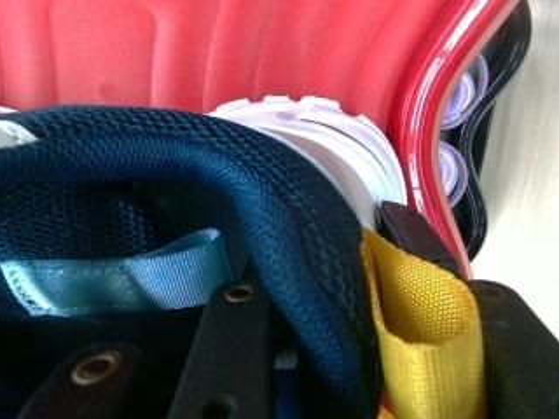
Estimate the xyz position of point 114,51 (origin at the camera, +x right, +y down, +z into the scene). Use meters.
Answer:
(-0.055, -0.053, 0.129)

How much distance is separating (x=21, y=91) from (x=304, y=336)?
148 mm

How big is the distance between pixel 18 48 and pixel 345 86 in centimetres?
12.2

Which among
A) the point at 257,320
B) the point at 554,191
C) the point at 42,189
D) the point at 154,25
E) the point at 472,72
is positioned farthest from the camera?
the point at 554,191

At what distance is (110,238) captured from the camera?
0.10 metres

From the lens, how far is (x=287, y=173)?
8.4 centimetres

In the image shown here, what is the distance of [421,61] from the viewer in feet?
0.43

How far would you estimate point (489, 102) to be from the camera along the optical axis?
0.30 meters

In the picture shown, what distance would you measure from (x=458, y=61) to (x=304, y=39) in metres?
0.06

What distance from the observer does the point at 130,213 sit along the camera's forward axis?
99 millimetres

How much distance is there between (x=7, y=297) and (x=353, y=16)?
0.440 ft

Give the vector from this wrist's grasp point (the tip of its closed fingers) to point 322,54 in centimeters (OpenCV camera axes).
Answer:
(-0.4, -6.0, 1.9)

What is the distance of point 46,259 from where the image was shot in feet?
0.32

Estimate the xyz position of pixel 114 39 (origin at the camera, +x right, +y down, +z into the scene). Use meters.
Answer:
(-0.055, -0.057, 0.130)

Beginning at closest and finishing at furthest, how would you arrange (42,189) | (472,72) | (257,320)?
1. (257,320)
2. (42,189)
3. (472,72)

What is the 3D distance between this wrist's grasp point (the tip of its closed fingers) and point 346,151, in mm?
32

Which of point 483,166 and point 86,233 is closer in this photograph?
point 86,233

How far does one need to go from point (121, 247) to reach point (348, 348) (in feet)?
0.21

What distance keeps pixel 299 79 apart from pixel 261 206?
71 mm

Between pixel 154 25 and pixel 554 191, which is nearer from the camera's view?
pixel 154 25

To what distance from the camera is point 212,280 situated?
0.336 feet

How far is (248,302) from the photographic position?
74mm

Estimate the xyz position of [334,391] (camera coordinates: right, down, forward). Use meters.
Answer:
(0.010, 0.034, 0.069)

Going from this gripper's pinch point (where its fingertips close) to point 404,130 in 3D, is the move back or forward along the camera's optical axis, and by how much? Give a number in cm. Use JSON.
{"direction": "forward", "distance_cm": 1.8}

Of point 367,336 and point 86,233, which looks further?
point 86,233

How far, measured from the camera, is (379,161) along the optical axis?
132 millimetres

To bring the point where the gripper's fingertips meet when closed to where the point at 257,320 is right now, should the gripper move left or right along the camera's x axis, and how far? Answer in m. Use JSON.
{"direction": "left", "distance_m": 0.023}
